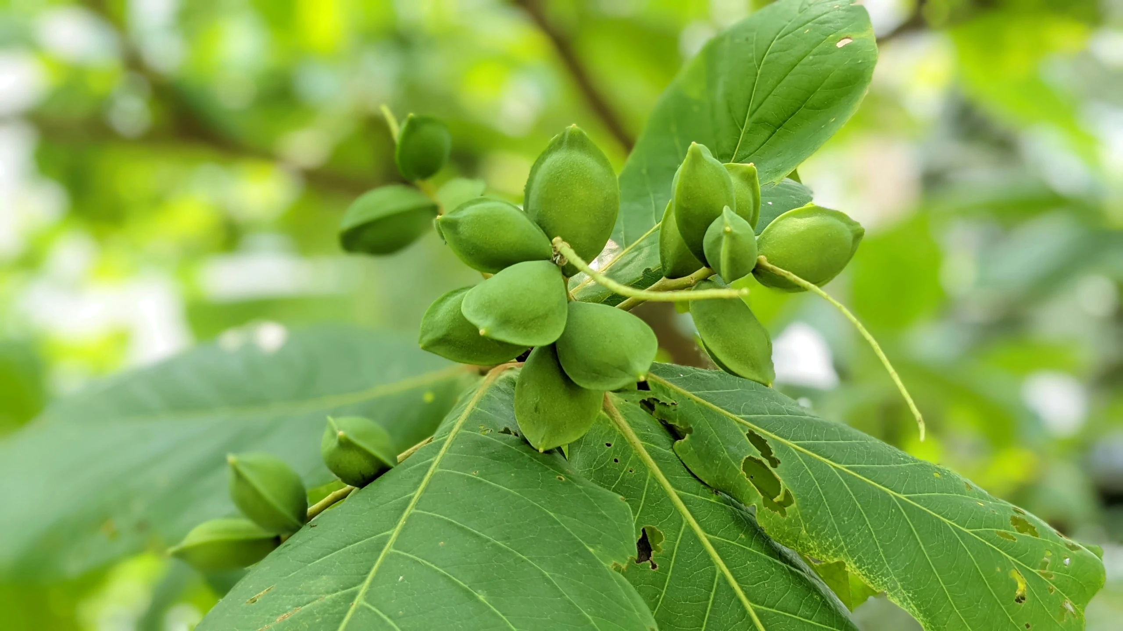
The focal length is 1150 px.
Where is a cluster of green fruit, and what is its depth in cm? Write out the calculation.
Location: (282, 495)
Endpoints: (185, 560), (385, 430)
Apparent span = sqrt((385 - 185)^2 + (560 - 430)^2) = 239 px
Real span ≈ 8.7 cm
Distance from the camera = focal length * real span / apparent span = 1150 * 8.7 / 239 = 41.9 cm
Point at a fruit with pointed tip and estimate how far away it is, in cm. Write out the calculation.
Location: (606, 347)
Endpoints: (562, 334), (654, 360)
Apparent span = sqrt((654 - 562)^2 + (360 - 334)^2) = 96 px
Real span ≈ 2.9 cm
Distance from the camera = focal length * real span / apparent span = 1150 * 2.9 / 96 = 34.7 cm
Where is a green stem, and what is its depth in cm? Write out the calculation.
Location: (639, 293)
Endpoints: (554, 250), (745, 296)
Apparent span = sqrt((745 - 554)^2 + (296 - 250)^2) = 196 px
Real span ≈ 6.1 cm
Distance from the camera = focal length * real span / apparent span = 1150 * 6.1 / 196 = 35.8 cm
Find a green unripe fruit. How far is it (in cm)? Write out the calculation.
Location: (574, 193)
Endpoints: (562, 132), (588, 260)
Apparent span = sqrt((588 - 562)^2 + (260 - 132)^2) = 131 px
Real span ≈ 4.3 cm
Distance from the camera = focal length * real span / apparent span = 1150 * 4.3 / 131 = 37.7 cm
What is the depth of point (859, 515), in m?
0.396
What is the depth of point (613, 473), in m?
0.405
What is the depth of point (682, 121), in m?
0.461
